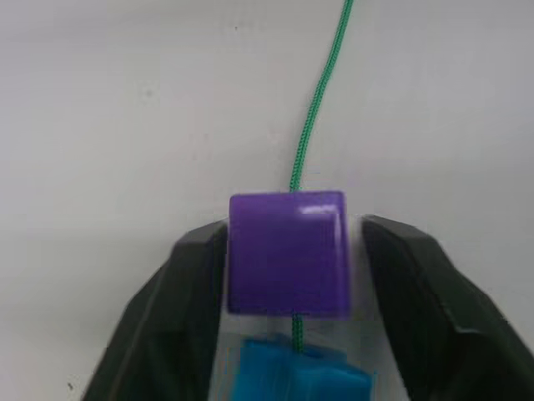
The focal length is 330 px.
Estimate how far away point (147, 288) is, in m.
0.07
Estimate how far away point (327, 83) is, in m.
0.12
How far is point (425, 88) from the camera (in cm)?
11.0
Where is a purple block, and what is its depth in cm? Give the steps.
Pixel: (288, 255)
Endpoints: (288, 193), (288, 315)
Apparent size = 315 - 193 = 122 px
Real size: about 3.0 cm
Depth = focal length * real size / apparent size = 330 * 3.0 / 122 = 8.1 cm
